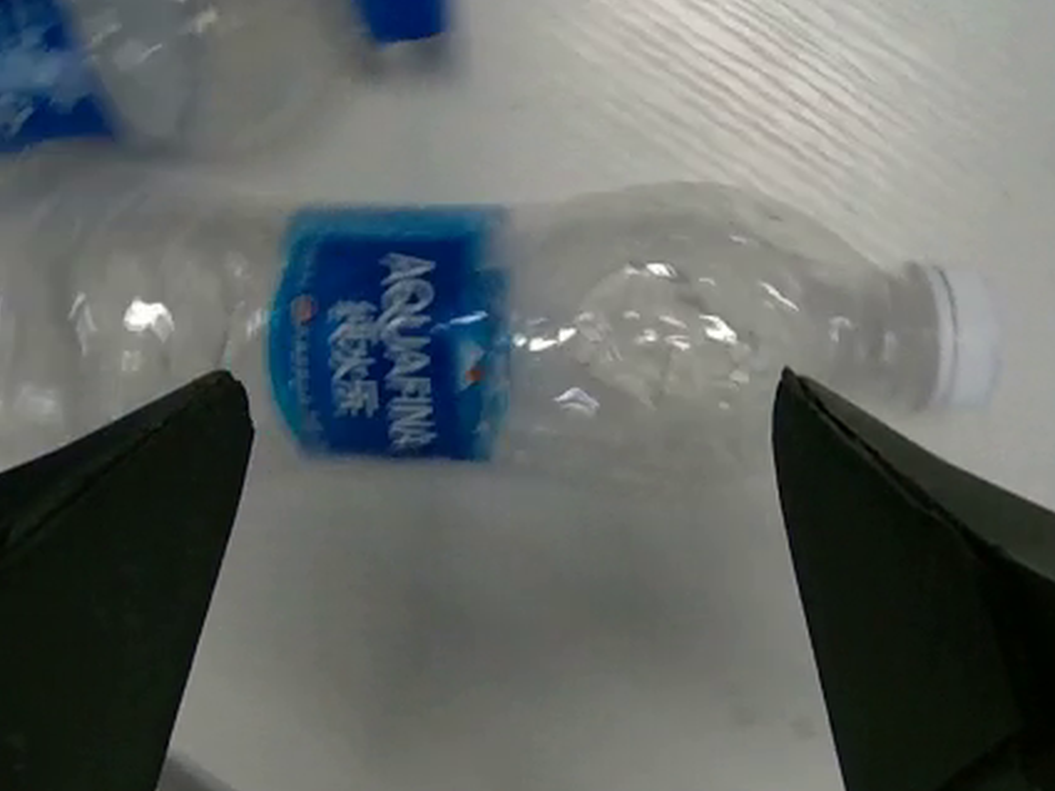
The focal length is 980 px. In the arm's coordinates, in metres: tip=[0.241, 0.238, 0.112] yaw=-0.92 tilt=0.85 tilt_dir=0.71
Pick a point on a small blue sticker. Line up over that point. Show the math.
Small blue sticker: pixel (391, 327)
Going straight down, the gripper lands at: (552, 338)
Gap right in the image ≈ -0.027 m
Gap up in the image ≈ 0.007 m
Image right, in the arm's axes = (cos(yaw), sin(yaw)) = (cos(-0.92), sin(-0.92)) = (0.606, -0.796)
Image up, in the arm's axes = (-sin(yaw), cos(yaw)) = (0.796, 0.606)
Move = gap right × image right + gap up × image up = -0.027 × (0.606, -0.796) + 0.007 × (0.796, 0.606) = (-0.011, 0.026) m
Target = tip + move = (0.241, 0.238) + (-0.011, 0.026) = (0.230, 0.264) m
Distance to move = √((-0.011)² + 0.026²) = 0.028 m
Lined up before the move (within 0.02 m)? 0.028 ≥ 0.02, so no
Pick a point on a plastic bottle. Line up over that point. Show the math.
Plastic bottle: pixel (11, 23)
Going straight down, the gripper lands at: (552, 338)
Gap right in the image ≈ -0.103 m
Gap up in the image ≈ 0.066 m
Image right, in the arm's axes = (cos(yaw), sin(yaw)) = (cos(-0.92), sin(-0.92)) = (0.606, -0.796)
Image up, in the arm's axes = (-sin(yaw), cos(yaw)) = (0.796, 0.606)
Move = gap right × image right + gap up × image up = -0.103 × (0.606, -0.796) + 0.066 × (0.796, 0.606) = (-0.010, 0.122) m
Target = tip + move = (0.241, 0.238) + (-0.010, 0.122) = (0.231, 0.360) m
Distance to move = √((-0.010)² + 0.122²) = 0.122 m
Lined up before the move (within 0.02 m)? 0.122 ≥ 0.02, so no
